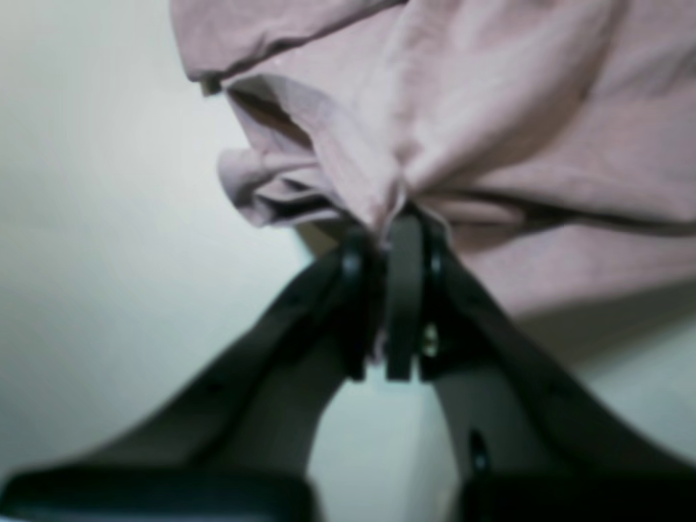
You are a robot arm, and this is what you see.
Could you estimate how far pixel 231,214 is from the camera? In cm, please. No need to be exact. Spell it out.
Twenty-six centimetres.
So how far away from us is pixel 141,265 in this picture? In cm, please. No need to be exact. Spell it out.
Twenty-eight centimetres.
Please verify whether the lens is less than 10 centimetres from pixel 215,264.
No.
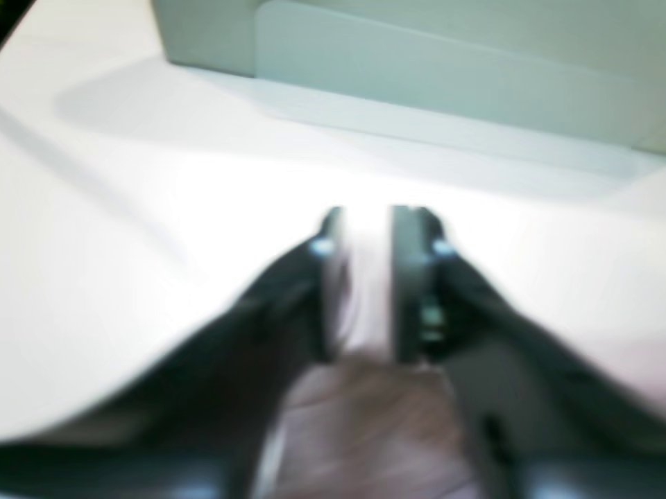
Could you estimate how far pixel 333,175 is from the camera? In cm, please. No need to be exact. Spell it out.
Forty-five centimetres.
So how far away from us is pixel 561,29 in this picture? In cm, please. No need to be exact. Spell it out.
Thirty-nine centimetres.
Please verify whether the lens is less than 19 centimetres from pixel 81,226.
No.
